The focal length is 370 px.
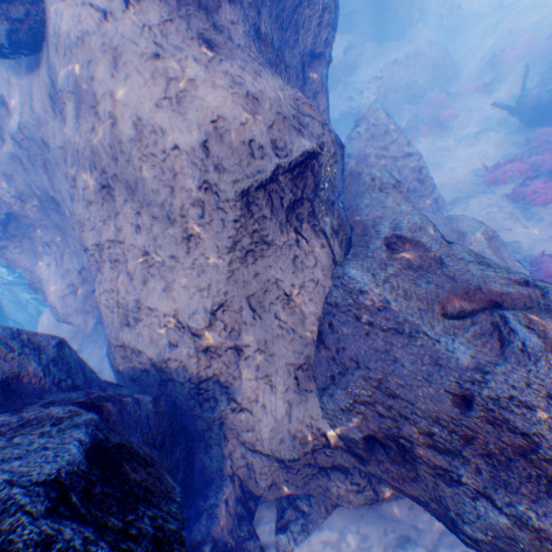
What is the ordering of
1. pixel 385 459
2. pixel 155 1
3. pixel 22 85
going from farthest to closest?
1. pixel 22 85
2. pixel 155 1
3. pixel 385 459

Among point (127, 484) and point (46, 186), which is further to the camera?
point (46, 186)

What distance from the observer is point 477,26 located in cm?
2365

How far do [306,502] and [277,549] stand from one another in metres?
0.63

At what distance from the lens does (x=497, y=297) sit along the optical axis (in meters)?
4.20

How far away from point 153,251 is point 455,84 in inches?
891

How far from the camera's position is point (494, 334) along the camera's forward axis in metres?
3.73

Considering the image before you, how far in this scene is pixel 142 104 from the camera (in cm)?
461

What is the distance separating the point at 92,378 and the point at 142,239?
217cm

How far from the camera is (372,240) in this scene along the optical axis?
534cm

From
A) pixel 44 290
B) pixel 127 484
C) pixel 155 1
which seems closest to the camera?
pixel 127 484

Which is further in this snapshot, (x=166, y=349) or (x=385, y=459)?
(x=166, y=349)

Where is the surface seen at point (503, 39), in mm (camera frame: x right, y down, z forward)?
(12494, -13028, 19493)

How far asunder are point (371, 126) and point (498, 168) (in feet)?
17.2

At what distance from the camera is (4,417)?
3.28m

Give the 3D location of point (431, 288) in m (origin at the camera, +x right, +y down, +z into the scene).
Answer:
(1.92, 0.15, 4.58)

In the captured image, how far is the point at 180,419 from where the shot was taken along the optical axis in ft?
17.4

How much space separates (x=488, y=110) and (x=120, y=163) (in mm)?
18368

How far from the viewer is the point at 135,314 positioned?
5159mm

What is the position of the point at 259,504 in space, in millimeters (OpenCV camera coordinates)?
(-221, 3148, 5377)

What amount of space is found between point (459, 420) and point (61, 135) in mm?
7814

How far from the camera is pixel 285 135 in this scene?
15.6 feet

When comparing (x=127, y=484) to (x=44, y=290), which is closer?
(x=127, y=484)
